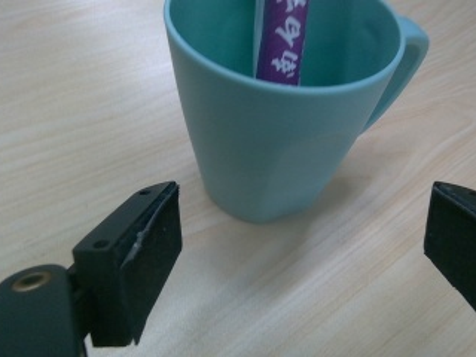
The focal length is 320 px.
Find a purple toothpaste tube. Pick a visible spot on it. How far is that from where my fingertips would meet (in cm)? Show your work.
Where the fingertips would meet: pixel (300, 197), depth ≈ 11.2 cm
Purple toothpaste tube: pixel (283, 14), depth ≈ 11.7 cm
Forward = object depth - fingertip depth = 11.7 - 11.2 = 0.5 cm
Right of the fingertips ≈ -0.6 cm
Down from the fingertips ≈ -6.6 cm
Distance = √(forward² + right² + down²) = √(0.5² + (-0.6)² + (-6.6)²) = 6.6 cm
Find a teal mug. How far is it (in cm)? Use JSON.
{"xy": [274, 131], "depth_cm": 10.7}
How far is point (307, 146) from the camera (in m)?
0.12
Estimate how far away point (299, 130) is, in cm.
10.7
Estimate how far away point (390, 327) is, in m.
0.16
